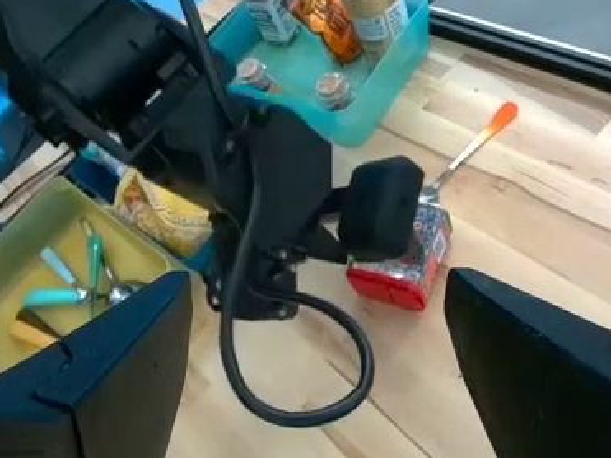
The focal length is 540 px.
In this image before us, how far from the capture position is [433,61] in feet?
1.988

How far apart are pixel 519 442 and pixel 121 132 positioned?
0.250m

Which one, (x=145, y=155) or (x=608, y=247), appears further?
(x=608, y=247)

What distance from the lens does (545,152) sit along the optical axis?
50.0cm

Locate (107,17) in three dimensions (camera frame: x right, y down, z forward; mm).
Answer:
(-107, -114, 278)

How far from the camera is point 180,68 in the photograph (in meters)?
0.288

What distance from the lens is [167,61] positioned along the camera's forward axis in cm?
29.1

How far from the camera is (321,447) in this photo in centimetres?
43.5

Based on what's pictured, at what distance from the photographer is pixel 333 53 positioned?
640mm

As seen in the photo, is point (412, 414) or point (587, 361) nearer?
point (587, 361)

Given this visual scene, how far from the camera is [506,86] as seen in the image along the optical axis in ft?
1.818

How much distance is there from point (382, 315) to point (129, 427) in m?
0.413

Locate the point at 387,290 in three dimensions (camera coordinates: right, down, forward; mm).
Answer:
(67, 50, 449)

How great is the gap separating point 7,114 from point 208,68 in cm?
250.5

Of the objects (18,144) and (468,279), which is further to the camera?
(18,144)

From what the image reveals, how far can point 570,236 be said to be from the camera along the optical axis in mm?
453

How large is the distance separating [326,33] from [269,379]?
0.388 metres
